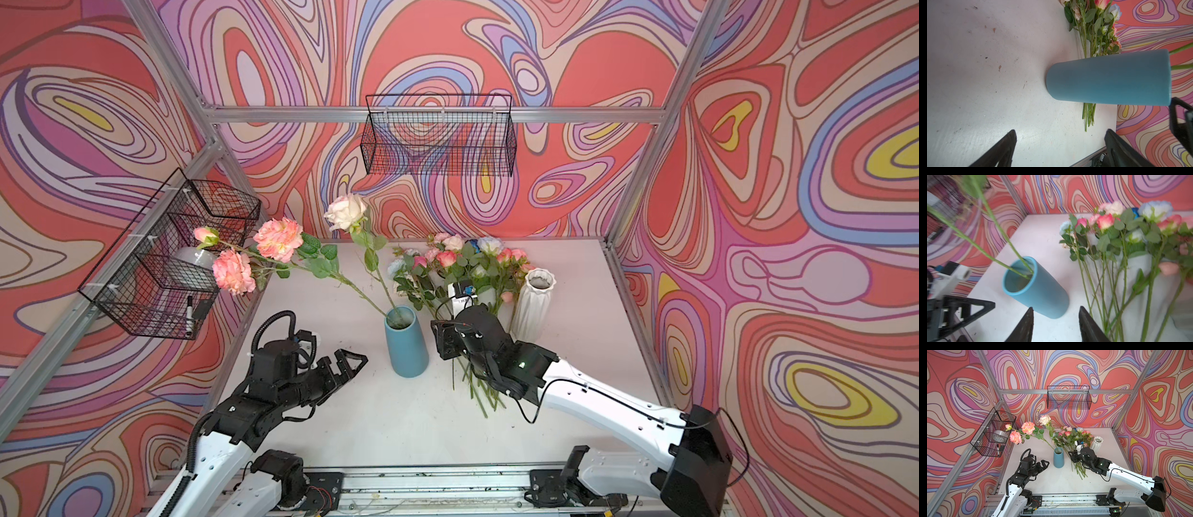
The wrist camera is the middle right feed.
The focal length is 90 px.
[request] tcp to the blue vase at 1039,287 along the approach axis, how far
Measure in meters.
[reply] 0.063 meters
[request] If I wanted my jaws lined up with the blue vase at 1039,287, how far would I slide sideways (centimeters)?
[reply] left by 3.0 centimeters
